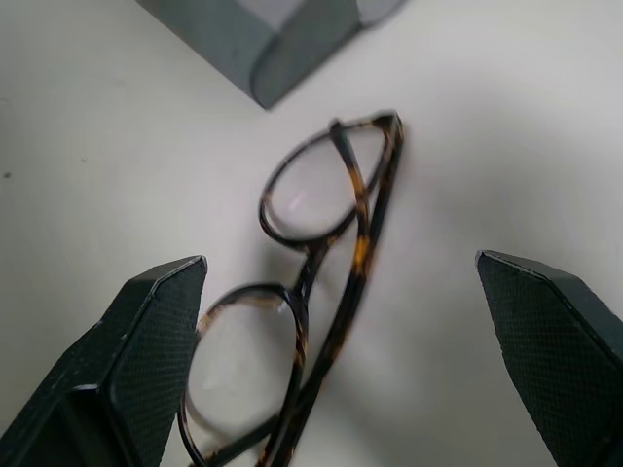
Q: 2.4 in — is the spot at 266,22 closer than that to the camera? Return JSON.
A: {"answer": false}
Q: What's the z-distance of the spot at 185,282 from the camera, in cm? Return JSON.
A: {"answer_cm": 8.6}
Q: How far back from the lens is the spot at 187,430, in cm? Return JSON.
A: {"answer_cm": 12.2}
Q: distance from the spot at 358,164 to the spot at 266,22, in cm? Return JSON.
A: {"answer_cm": 6.1}
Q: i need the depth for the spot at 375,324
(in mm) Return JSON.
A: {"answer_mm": 124}
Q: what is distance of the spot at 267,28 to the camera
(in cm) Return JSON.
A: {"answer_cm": 13.8}
